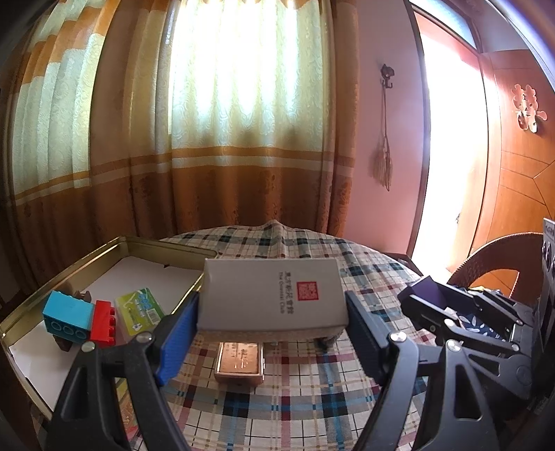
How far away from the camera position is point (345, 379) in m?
0.15

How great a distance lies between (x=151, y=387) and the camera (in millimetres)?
43

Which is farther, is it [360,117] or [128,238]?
[360,117]

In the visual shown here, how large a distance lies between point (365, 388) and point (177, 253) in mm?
302

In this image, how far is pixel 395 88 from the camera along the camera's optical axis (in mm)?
729

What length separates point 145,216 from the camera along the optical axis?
0.69 m

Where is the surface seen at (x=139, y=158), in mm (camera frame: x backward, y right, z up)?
(-621, -486, 247)

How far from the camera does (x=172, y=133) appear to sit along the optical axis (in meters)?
0.60

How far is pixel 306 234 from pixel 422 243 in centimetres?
101.2

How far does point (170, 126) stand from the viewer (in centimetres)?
60.0

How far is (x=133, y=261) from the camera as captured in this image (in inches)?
11.72

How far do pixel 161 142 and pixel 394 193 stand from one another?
38.86 inches

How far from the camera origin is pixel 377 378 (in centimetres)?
5.9

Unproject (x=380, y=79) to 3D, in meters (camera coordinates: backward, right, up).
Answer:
(-0.712, 0.464, 0.660)

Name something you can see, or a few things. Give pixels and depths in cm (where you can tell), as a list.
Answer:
- gold tin tray (165, 246): 30.1 cm
- green card (138, 309): 17.6 cm
- red brick (103, 323): 13.9 cm
- red seal (308, 291): 10.6 cm
- blue brick (68, 317)
- copper-coloured case (240, 358): 16.2 cm

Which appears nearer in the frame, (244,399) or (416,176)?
(244,399)

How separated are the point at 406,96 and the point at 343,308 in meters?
1.09

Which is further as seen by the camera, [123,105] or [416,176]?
[416,176]
